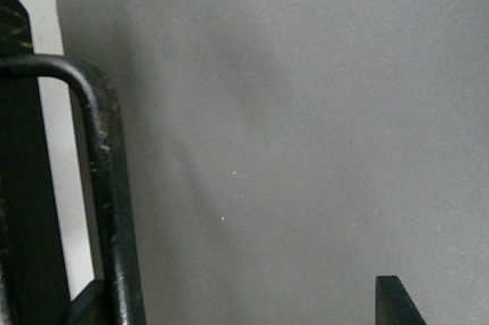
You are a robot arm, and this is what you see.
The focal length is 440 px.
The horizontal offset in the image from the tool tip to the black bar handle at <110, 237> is 39 mm left.
